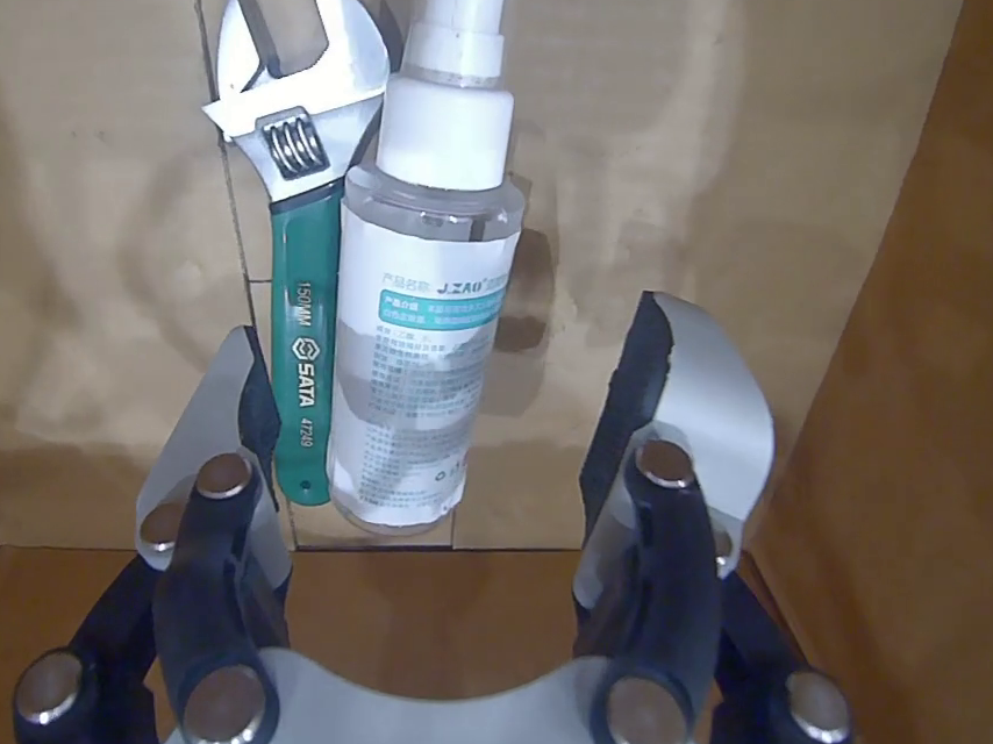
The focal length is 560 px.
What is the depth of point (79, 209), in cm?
14.0
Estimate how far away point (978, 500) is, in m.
0.120
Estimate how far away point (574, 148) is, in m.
0.138
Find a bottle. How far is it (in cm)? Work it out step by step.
Position in the image: (429, 220)
Endpoints: (343, 217), (520, 228)
Size in the image = √((520 - 343)² + (228 - 217)²) = 177 px
Actual size ≈ 3.7 cm
Distance = focal length × actual size / size in the image = 560 × 3.7 / 177 = 11.7 cm
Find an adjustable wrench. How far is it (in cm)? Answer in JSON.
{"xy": [300, 126], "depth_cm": 12.3}
